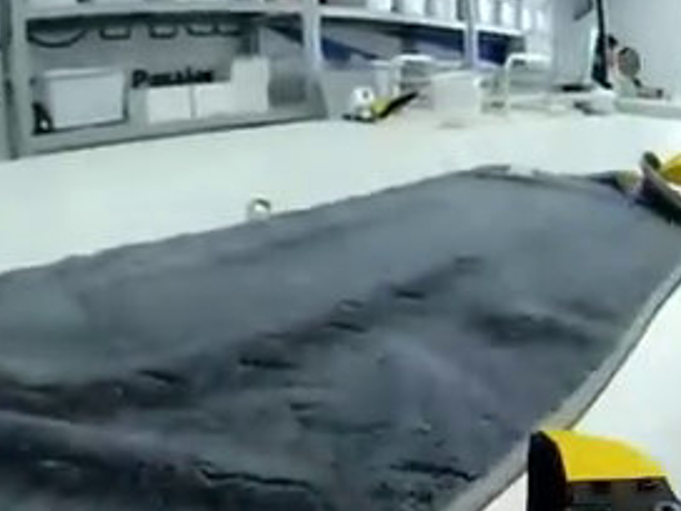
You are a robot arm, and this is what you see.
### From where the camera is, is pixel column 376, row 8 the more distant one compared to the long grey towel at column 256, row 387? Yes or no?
yes

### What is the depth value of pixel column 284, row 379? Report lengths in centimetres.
Close to 21.6 centimetres.

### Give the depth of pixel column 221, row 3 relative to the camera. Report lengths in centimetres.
Looks like 223.1 centimetres.

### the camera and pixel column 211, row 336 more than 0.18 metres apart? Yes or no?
yes

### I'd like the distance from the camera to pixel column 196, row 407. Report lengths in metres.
0.194 metres, roughly.

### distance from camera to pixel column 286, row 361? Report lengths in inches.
Roughly 9.0 inches from the viewpoint.

